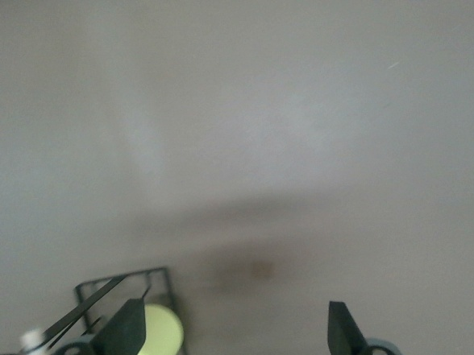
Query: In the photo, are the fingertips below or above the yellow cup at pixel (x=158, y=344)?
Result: The fingertips appear above the yellow cup at pixel (x=158, y=344) in the photo.
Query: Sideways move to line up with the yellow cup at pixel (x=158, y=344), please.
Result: Something like 8.3 centimeters to the left.
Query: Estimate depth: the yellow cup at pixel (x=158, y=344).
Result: 28.8 centimeters or so.
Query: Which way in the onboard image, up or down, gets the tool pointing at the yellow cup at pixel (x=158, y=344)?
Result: Down, toward the yellow cup at pixel (x=158, y=344).
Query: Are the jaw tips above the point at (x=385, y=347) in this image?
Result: Yes.
